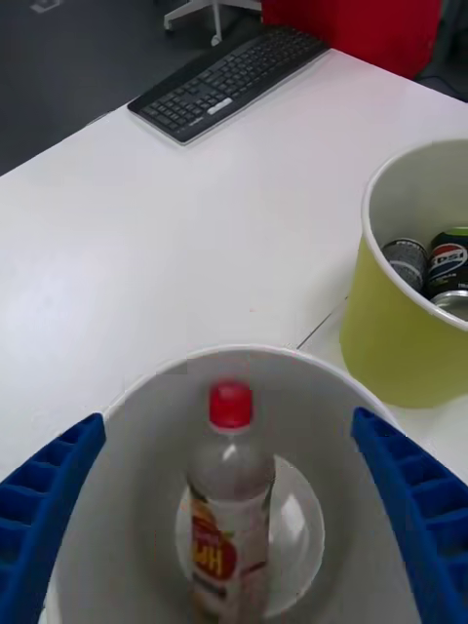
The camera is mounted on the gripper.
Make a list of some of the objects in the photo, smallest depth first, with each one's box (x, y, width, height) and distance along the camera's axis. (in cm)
white bucket: [47, 346, 372, 278], 28.3 cm
yellow-green bucket: [340, 139, 128, 269], 31.9 cm
black soda can: [382, 238, 46, 54], 38.7 cm
red fabric panel: [263, 0, 179, 78], 77.5 cm
black keyboard: [128, 26, 200, 117], 78.1 cm
white office chair: [164, 0, 97, 46], 256.4 cm

